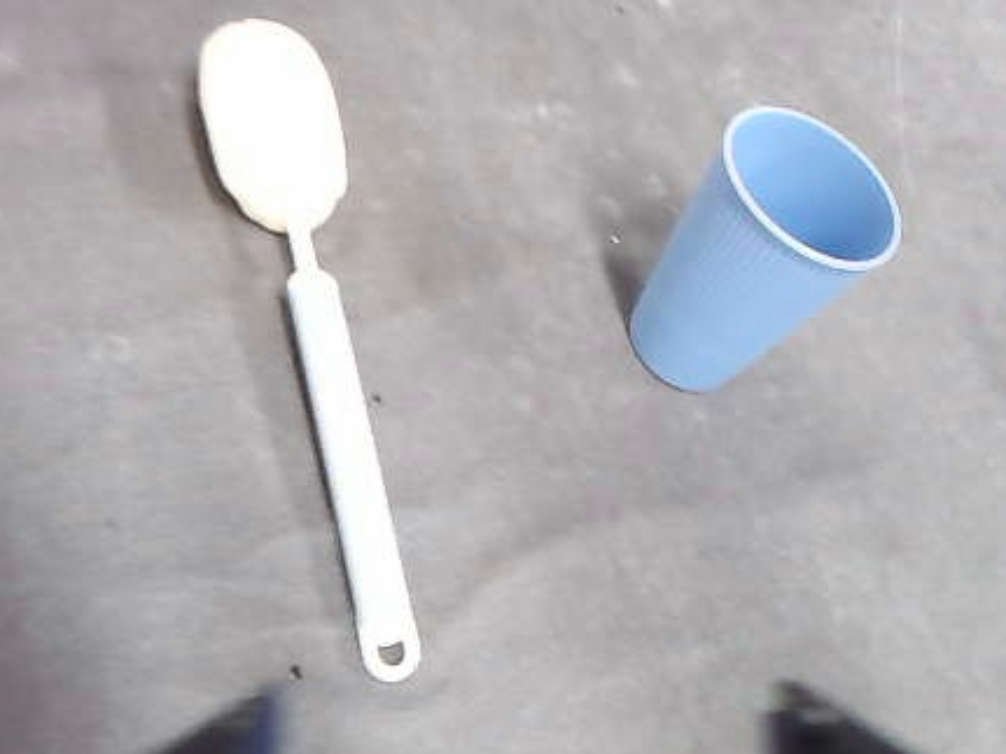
**Question:** How long is the blue ribbed cup please?
1) 9 inches
2) 16 inches
3) 5 inches
**Answer:** 3

**Question:** Looking at the blue ribbed cup, how wide is it?
1) 3 inches
2) 2 inches
**Answer:** 1

**Question:** I'd like the distance from the camera to the blue ribbed cup.
1) 16 inches
2) 5 inches
3) 9 inches
4) 3 inches
**Answer:** 1

